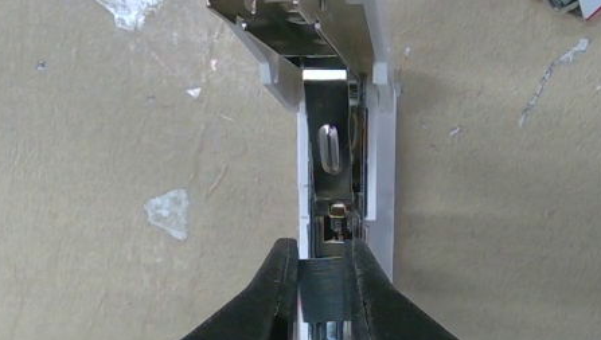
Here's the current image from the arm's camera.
I'm trying to tell which is farther from the camera, the spot at pixel 102,266 or the spot at pixel 390,192.
a) the spot at pixel 102,266
b) the spot at pixel 390,192
a
How much more distant than the spot at pixel 340,81 is the spot at pixel 129,34? No need to be exact.
2 inches.
The spot at pixel 98,265 or the spot at pixel 289,269, farther from camera?
a) the spot at pixel 289,269
b) the spot at pixel 98,265
b
Work out how far the spot at pixel 102,266 is from the spot at pixel 390,192.
a) 3 inches
b) 2 inches
c) 4 inches
d) 7 inches
c
From this vantage point, how far off is the spot at pixel 59,157?
a) 14 inches
b) 8 inches
c) 44 inches
d) 25 inches
b
Checking: how far is the spot at pixel 59,157 from the spot at pixel 340,81?
a) 5 inches
b) 3 inches
c) 2 inches
d) 7 inches
a
